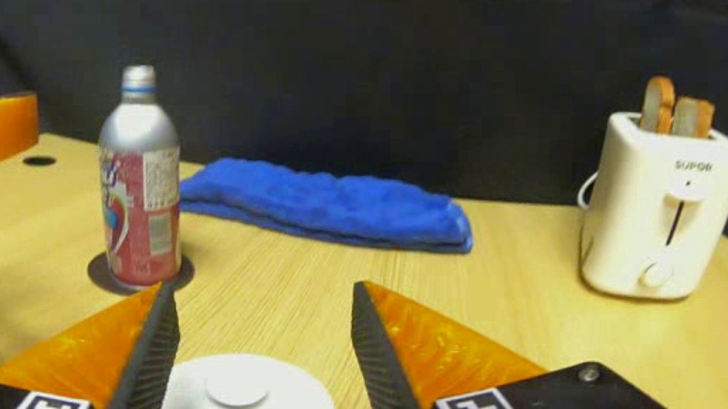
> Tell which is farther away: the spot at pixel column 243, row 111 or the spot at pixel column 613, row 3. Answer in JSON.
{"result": "spot at pixel column 243, row 111"}
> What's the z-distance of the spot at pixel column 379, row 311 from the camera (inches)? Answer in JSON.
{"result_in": 5.6}
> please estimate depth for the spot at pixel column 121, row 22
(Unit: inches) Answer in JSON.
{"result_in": 22.8}
